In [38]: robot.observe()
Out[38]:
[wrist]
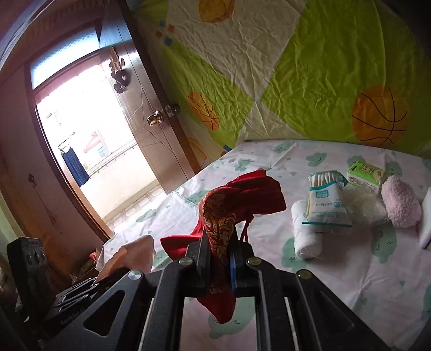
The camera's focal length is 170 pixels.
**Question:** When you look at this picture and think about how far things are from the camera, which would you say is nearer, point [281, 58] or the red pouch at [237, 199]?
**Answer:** The red pouch at [237, 199].

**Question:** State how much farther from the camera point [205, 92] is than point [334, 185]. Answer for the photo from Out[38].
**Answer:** Roughly 318 mm.

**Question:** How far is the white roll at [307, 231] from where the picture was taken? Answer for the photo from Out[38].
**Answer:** Maybe 159 mm.

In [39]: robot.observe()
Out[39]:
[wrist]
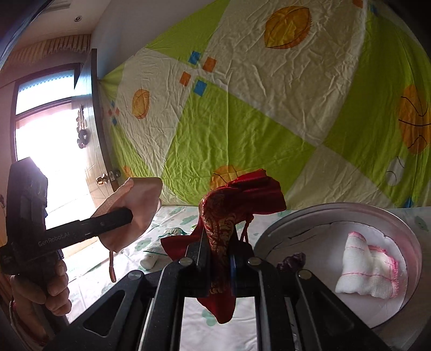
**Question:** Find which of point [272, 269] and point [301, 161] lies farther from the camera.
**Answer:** Point [301, 161] is farther.

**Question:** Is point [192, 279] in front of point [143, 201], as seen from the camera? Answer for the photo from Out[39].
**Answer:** Yes

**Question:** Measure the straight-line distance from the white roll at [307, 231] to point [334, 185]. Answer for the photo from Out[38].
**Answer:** About 77 mm.

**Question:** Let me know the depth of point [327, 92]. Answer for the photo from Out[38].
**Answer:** Its depth is about 247 mm.

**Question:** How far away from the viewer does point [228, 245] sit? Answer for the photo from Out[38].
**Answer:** Close to 93 mm.

